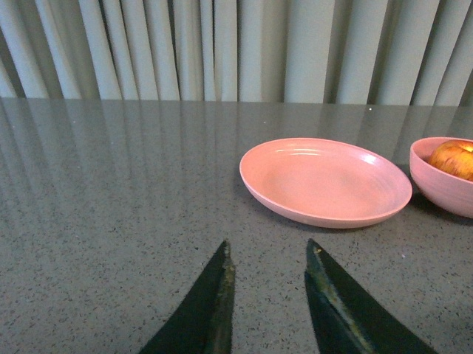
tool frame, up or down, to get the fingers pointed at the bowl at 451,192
Down
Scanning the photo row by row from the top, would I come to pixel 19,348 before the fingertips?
No
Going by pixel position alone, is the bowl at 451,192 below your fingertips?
No
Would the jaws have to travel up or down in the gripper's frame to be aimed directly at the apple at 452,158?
Down
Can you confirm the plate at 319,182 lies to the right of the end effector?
Yes
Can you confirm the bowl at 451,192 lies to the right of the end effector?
Yes
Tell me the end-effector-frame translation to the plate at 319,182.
Right 9.5 cm, down 11.6 cm and forward 24.0 cm
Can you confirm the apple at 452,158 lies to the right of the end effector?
Yes
